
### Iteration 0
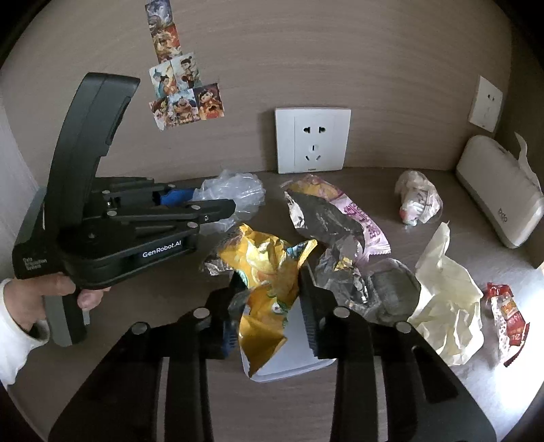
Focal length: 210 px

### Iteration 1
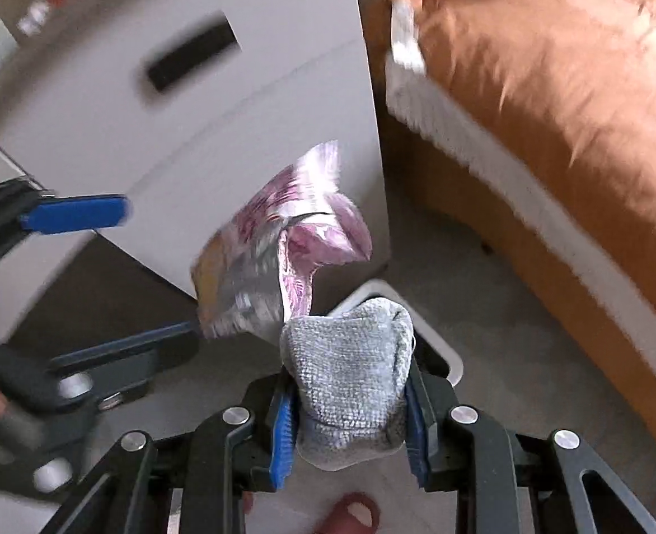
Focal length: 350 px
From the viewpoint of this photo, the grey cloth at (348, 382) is 8.7 cm away.
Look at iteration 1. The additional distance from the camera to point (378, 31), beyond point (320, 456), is 33.2 cm.
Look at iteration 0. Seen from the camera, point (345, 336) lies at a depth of 6.4 cm.
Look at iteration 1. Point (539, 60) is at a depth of 36.2 cm.
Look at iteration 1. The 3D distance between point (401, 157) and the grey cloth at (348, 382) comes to 68.0 cm.
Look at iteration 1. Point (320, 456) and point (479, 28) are 58.9 cm apart.
